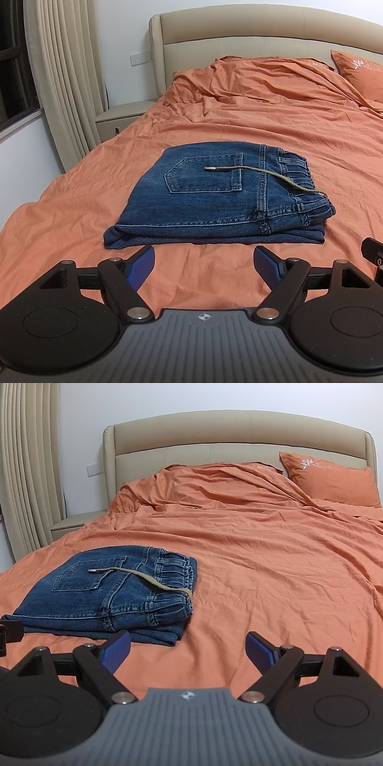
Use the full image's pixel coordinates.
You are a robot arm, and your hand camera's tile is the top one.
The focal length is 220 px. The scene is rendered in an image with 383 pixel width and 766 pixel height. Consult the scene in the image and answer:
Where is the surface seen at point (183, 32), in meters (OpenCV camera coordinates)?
(-0.069, -1.014, 1.130)

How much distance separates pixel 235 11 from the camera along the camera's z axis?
985 mm

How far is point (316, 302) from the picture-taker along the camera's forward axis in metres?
0.057

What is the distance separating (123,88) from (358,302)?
70.18 inches

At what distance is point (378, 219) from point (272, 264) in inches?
12.63

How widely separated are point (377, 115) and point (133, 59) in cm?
156.5

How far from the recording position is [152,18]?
1086 millimetres

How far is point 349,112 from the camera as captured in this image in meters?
0.640

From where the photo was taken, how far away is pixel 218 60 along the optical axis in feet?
3.457

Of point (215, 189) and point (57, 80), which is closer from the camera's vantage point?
point (215, 189)

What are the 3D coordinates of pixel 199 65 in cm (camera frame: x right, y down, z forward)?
(4.5, -76.5, 118.1)

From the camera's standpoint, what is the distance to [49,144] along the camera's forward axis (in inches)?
43.90

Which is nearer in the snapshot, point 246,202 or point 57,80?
point 246,202

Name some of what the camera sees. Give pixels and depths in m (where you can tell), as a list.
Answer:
- cord [281,177]
- bed [335,165]: 0.420 m
- jeans [218,199]: 0.313 m

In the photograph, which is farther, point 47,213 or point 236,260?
point 47,213

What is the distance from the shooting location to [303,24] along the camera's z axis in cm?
91.4

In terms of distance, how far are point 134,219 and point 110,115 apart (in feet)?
4.063

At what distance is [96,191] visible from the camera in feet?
1.349
